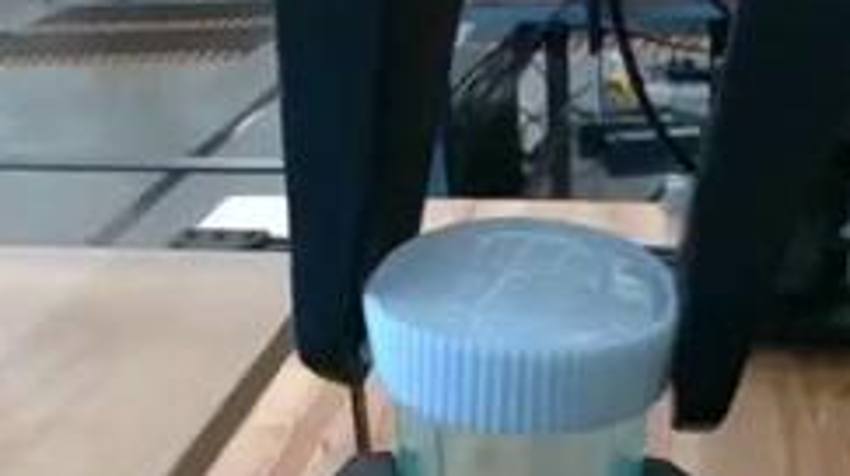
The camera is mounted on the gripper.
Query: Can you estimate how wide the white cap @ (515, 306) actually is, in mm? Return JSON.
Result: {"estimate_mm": 24}
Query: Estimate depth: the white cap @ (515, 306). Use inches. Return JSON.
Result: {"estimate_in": 3.6}
